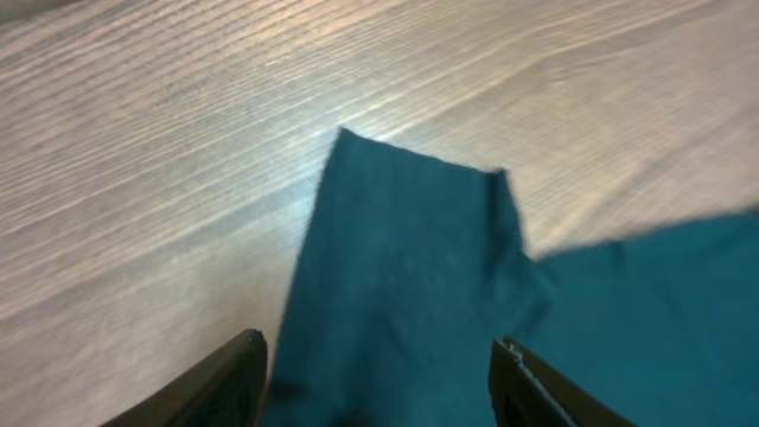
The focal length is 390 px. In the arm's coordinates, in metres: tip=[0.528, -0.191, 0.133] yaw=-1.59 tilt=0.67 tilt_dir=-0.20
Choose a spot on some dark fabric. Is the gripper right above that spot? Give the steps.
Dark fabric: pixel (420, 285)
Spot straight below the gripper: (345, 316)
Offset right in the image ≈ 0.046 m
Offset up in the image ≈ 0.019 m
Image right, in the arm's axes = (cos(yaw), sin(yaw)) = (cos(-1.59), sin(-1.59)) = (-0.019, -1.000)
Image up, in the arm's axes = (-sin(yaw), cos(yaw)) = (1.000, -0.019)
Move = offset right * image right + offset up * image up = 0.046 * (-0.019, -1.000) + 0.019 * (1.000, -0.019) = (0.018, -0.046) m
Target = tip + move = (0.528, -0.191) + (0.018, -0.046) = (0.546, -0.237) m
Length of the move = sqrt(0.018^2 + (-0.046)^2) = 0.049 m
Lined up (within 0.02 m)? 0.049 >= 0.02, so no
